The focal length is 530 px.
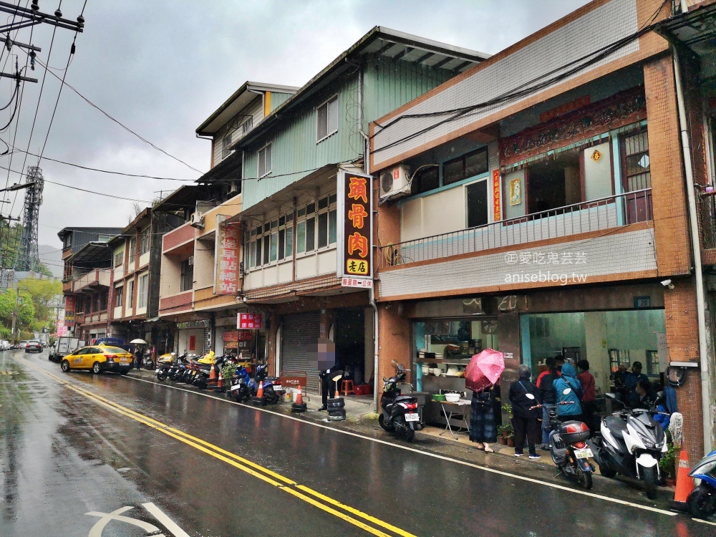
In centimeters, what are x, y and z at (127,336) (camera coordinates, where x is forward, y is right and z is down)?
(4644, -2038, 604)

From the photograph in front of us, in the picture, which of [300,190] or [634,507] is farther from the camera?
[300,190]

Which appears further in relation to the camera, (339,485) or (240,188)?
(240,188)

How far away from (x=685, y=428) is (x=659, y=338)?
1.84 metres

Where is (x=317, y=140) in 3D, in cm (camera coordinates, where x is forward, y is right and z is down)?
(1836, -141, -446)

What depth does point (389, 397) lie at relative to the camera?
1240 centimetres

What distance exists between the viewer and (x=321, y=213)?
1838 centimetres

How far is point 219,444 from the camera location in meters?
10.1

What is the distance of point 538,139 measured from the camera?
1173 centimetres

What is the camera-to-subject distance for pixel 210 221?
26.2 metres

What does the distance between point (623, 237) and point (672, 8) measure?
150 inches

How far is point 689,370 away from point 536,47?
7003 mm

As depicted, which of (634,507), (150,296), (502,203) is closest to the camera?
(634,507)

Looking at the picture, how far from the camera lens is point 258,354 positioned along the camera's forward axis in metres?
24.2

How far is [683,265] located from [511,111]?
489 cm

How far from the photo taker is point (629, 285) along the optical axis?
9.50 meters

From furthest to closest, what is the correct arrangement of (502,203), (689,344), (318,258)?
(318,258), (502,203), (689,344)

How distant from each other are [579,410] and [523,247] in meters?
3.34

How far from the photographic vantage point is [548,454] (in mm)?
10016

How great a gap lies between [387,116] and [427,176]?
83.8 inches

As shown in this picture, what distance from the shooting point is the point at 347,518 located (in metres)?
6.00

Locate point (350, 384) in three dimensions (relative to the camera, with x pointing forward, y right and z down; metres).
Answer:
(18.92, -0.27, 4.16)

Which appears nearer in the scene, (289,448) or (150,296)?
(289,448)
